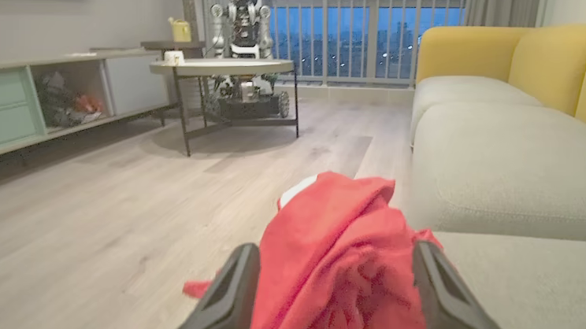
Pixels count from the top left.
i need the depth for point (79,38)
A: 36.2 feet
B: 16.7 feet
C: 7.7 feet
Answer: C: 7.7 feet
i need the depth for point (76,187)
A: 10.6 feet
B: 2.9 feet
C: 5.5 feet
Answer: C: 5.5 feet
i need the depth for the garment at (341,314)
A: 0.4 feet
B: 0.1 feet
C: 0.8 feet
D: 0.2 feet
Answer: C: 0.8 feet
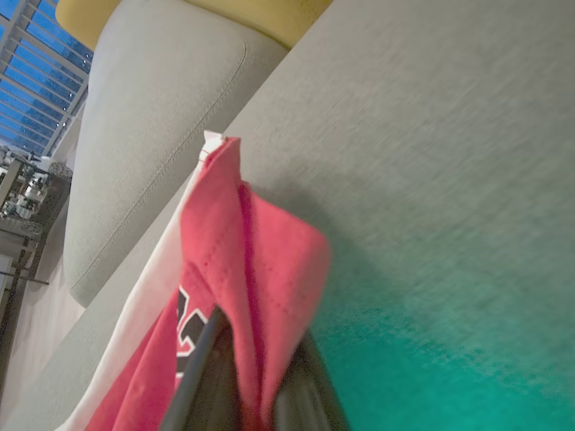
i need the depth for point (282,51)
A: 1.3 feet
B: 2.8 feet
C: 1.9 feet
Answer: A: 1.3 feet
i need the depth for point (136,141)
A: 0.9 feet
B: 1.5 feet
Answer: B: 1.5 feet
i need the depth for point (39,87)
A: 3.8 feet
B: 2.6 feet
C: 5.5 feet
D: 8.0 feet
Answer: D: 8.0 feet
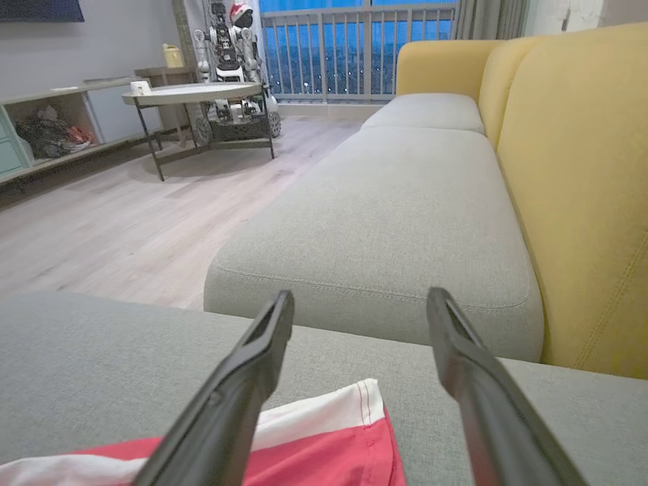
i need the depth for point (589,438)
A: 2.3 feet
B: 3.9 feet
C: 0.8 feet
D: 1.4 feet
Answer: C: 0.8 feet
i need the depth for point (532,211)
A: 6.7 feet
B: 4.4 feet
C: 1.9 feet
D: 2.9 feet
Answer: C: 1.9 feet
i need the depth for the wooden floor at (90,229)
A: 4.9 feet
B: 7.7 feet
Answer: A: 4.9 feet
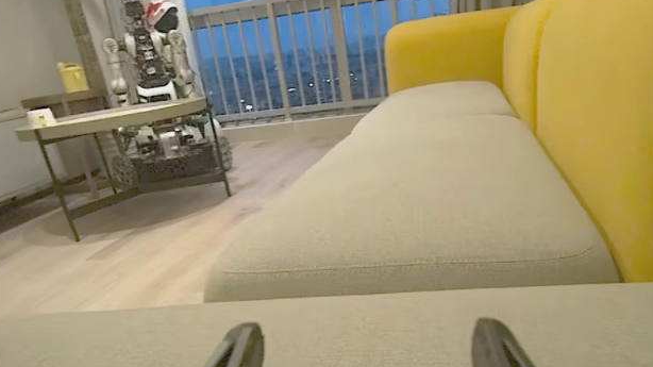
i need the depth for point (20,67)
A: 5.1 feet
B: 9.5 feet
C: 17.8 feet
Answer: B: 9.5 feet
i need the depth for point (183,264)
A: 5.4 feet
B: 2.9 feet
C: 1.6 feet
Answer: A: 5.4 feet
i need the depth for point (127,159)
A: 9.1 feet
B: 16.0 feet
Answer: A: 9.1 feet
